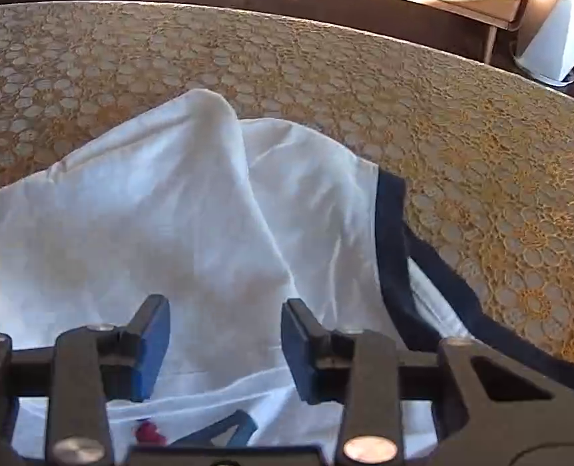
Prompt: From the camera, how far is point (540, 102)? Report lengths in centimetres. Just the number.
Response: 33.9

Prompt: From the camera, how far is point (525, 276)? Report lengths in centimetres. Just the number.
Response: 22.9

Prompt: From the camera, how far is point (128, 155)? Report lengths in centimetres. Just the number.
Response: 21.1

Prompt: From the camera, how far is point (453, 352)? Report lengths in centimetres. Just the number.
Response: 9.1

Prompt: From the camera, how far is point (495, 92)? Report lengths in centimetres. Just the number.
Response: 33.6

